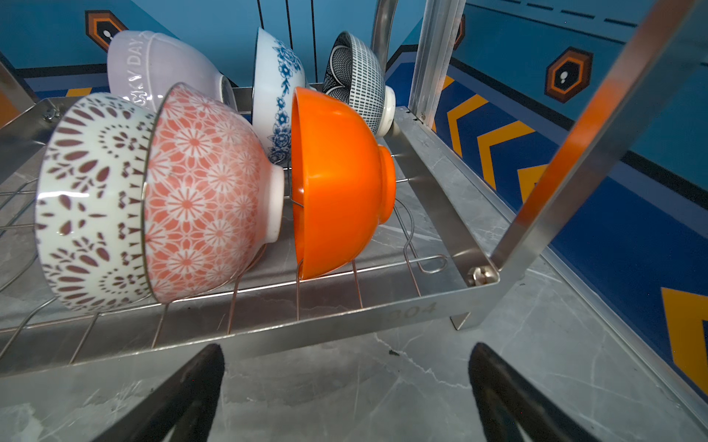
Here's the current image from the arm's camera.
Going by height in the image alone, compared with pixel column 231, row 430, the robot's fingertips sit higher.
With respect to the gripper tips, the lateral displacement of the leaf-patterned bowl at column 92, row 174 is 10.4 cm left.
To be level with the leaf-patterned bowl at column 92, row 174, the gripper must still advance 3.4 cm.
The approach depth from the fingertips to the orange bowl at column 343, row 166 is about 4.9 cm.
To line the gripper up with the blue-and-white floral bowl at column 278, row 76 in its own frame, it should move 5.4 cm left and 9.2 cm up.
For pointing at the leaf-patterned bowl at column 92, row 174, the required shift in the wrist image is up.
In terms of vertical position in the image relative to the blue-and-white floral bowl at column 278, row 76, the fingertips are further down.
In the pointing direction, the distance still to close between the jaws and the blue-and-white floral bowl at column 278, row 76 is 15.4 cm.
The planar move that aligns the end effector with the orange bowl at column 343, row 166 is 0.3 cm left and 5.6 cm up.
